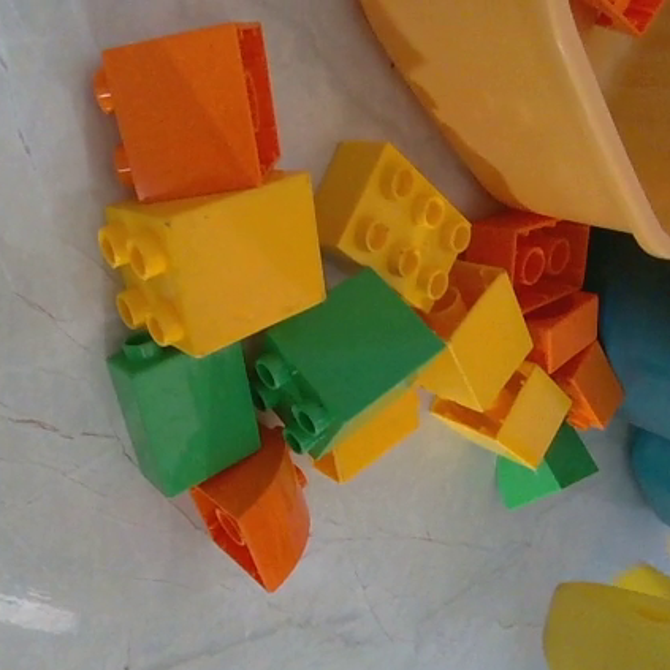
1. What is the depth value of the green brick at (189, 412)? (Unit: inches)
6.3 in
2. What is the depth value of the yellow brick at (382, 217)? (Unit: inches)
6.8 in
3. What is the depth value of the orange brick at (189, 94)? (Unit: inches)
4.9 in
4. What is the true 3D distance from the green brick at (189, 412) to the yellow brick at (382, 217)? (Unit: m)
0.077 m
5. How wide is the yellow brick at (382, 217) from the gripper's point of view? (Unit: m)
0.031 m
